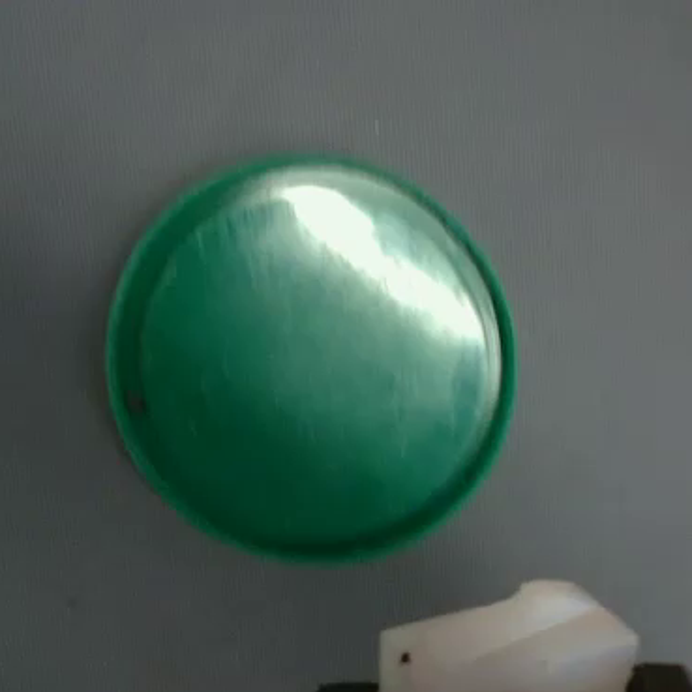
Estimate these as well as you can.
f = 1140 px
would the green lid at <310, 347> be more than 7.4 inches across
No.
